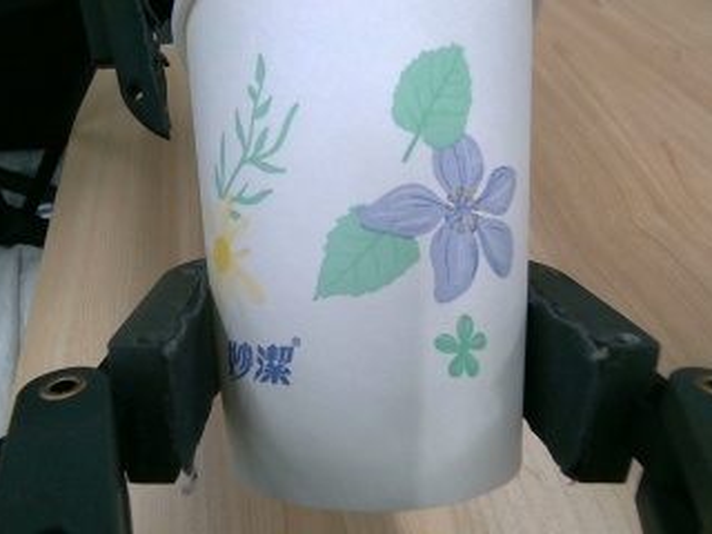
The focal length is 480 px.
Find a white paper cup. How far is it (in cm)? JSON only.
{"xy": [361, 96], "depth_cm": 6.6}
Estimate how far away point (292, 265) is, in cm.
7.2
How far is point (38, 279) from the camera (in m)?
0.263
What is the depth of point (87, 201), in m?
0.298
